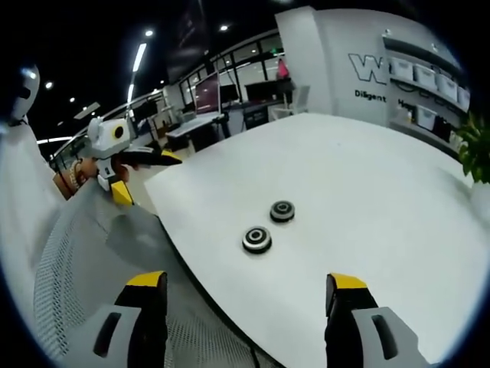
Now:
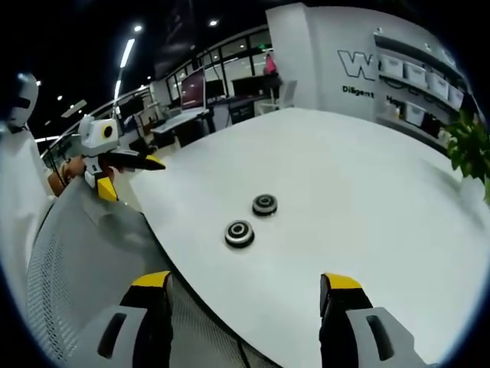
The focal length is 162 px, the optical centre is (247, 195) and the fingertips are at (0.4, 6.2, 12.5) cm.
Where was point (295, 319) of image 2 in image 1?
[308, 323]
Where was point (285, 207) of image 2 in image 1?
[303, 213]
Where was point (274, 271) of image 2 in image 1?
[291, 277]
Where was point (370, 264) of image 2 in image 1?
[383, 268]
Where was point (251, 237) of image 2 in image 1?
[269, 243]
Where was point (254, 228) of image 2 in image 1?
[272, 234]
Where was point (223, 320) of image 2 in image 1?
[236, 325]
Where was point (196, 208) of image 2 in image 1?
[212, 214]
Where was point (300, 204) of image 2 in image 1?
[317, 210]
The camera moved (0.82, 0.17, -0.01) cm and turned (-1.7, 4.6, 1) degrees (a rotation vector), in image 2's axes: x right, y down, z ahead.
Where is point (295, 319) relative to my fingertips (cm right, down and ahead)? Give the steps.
In image 1: (308, 323)
Lens distortion: too large to triangulate
Depth by eye ~ 13.8 cm
Right of the camera ~ 5.5 cm
Down from the camera ~ 14.1 cm
From the fingertips = (right, down, depth) - fingertips = (5.5, 14.1, 13.8) - (0.4, 6.2, 12.5) = (5.1, 7.9, 1.3) cm
Between the fingers? no
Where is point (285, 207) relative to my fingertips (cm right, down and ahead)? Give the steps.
In image 1: (303, 213)
Lens distortion: small
Without the rotation = (303, 213) rotated by (1.7, -4.6, -1) degrees = (289, 207)
Parallax in x = 289 - 285 = 4 px, too small to triangulate
Depth by eye ~ 28.2 cm
Right of the camera ~ 6.9 cm
Down from the camera ~ 2.2 cm
From the fingertips = (right, down, depth) - fingertips = (6.9, 2.2, 28.2) - (0.4, 6.2, 12.5) = (6.5, -4.0, 15.7) cm
Between the fingers? no
